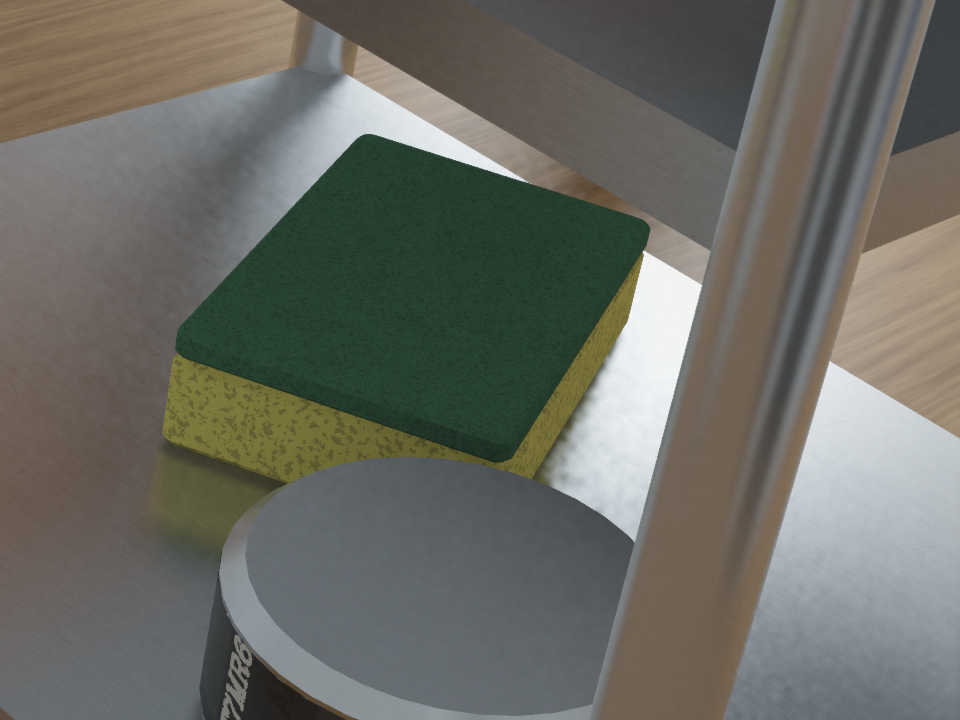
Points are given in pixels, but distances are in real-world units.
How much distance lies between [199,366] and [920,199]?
0.232m

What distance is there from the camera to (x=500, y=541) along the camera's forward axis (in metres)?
0.496

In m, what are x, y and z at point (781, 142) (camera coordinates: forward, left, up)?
(0.320, -0.035, 0.026)

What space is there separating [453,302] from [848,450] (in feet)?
0.330

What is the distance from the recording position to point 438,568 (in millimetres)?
485

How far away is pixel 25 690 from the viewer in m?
0.490

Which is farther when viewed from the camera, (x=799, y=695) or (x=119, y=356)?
(x=119, y=356)

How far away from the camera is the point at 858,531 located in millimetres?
588

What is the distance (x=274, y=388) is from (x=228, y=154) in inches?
5.78

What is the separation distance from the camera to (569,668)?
0.466 m

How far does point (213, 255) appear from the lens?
639mm

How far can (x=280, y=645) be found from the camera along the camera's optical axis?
0.459 metres

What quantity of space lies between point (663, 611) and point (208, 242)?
31.0 cm

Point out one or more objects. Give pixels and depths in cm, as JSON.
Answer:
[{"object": "sponge", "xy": [406, 321], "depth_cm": 57.3}]

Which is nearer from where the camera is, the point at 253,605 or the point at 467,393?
the point at 253,605

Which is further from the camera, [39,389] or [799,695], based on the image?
[39,389]

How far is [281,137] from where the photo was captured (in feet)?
2.292

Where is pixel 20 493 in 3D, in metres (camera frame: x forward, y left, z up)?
(0.542, 0.092, -0.027)
